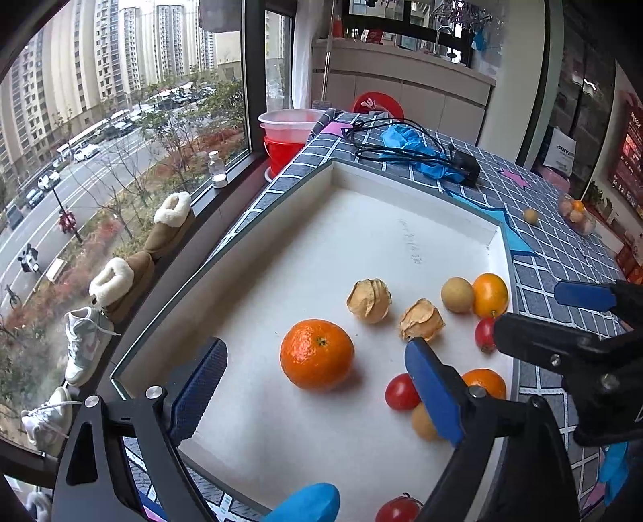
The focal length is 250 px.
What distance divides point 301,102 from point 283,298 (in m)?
1.648

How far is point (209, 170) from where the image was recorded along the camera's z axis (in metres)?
0.919

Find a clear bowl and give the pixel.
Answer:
(578, 212)

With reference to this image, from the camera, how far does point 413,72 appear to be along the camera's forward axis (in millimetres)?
1015

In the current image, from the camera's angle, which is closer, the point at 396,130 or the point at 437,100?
the point at 396,130

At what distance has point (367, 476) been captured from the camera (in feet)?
0.321

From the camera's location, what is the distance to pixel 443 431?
63mm

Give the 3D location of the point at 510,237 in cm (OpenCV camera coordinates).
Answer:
(25.2, -4.7, 24.3)

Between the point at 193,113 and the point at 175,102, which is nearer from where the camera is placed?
the point at 175,102

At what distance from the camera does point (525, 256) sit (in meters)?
0.224

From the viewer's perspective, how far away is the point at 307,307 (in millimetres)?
168

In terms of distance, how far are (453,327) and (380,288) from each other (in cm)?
7.1

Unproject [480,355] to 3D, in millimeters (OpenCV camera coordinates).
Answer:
(121, 60, 145)

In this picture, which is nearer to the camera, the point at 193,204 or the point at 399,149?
the point at 399,149

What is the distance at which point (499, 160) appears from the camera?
470mm

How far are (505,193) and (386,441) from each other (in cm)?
44.9

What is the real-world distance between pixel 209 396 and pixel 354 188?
0.251 meters

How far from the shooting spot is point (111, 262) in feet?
1.723
